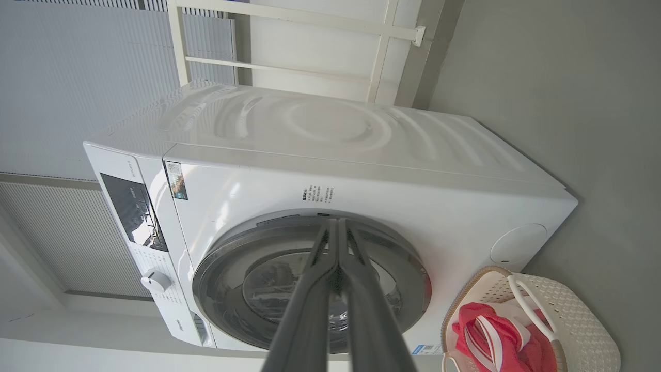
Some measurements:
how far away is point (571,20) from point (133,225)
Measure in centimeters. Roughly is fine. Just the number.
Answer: 86
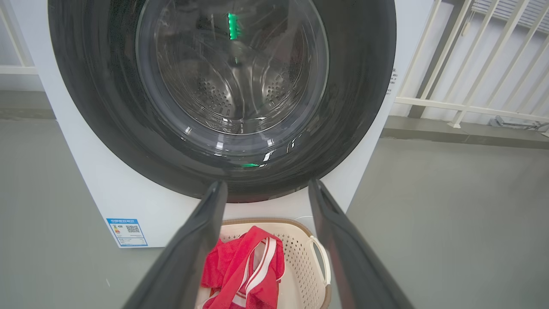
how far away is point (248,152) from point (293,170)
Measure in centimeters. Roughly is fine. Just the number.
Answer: 10
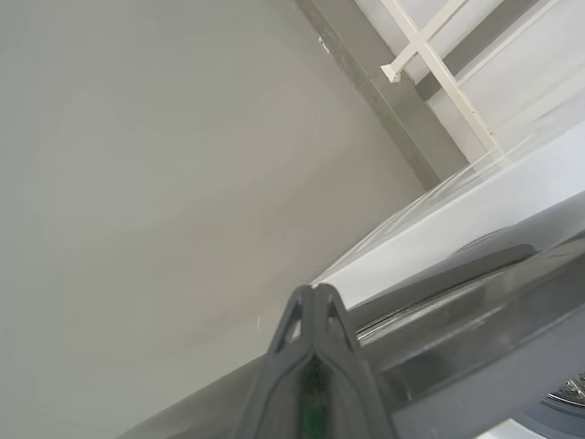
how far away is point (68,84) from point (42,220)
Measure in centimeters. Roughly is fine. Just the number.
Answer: 26
